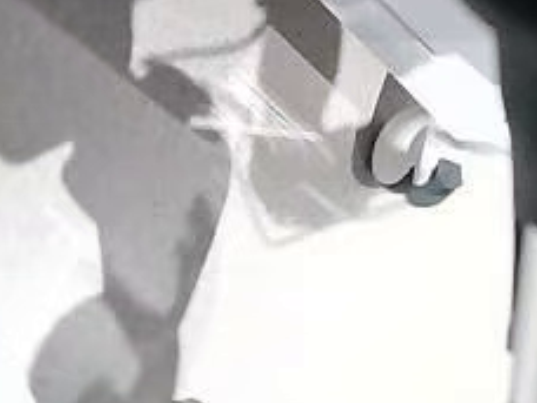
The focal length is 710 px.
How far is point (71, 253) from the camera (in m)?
0.67
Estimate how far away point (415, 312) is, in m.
0.85
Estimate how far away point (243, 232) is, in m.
0.75
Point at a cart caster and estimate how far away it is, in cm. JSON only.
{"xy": [410, 161], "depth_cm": 73.0}
